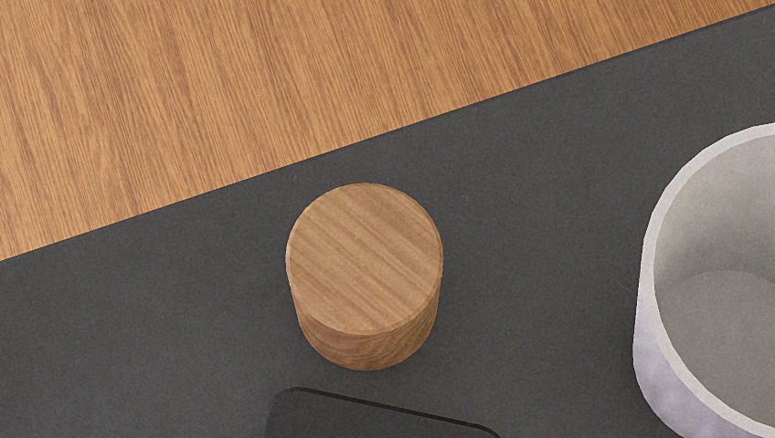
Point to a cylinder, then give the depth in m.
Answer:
(365, 275), 0.403 m

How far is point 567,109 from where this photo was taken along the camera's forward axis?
47.0 cm

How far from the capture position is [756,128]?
37.3cm

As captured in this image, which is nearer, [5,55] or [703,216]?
[703,216]

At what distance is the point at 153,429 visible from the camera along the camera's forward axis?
44.1 centimetres

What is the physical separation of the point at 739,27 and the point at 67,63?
1.012m

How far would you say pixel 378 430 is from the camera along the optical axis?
433mm

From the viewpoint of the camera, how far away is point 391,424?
1.423ft

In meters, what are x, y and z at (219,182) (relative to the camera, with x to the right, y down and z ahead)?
(-0.151, -0.033, 1.369)

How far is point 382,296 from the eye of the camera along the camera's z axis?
15.79 inches

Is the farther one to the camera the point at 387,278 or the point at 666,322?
the point at 666,322

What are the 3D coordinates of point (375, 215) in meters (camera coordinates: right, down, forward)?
(-0.003, -0.001, 0.408)

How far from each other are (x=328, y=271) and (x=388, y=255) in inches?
0.65

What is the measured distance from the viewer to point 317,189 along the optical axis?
1.518ft

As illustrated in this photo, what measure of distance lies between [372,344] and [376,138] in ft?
0.269

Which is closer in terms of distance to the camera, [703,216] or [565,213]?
[703,216]

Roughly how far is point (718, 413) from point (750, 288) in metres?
0.105

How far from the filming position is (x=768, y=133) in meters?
0.373
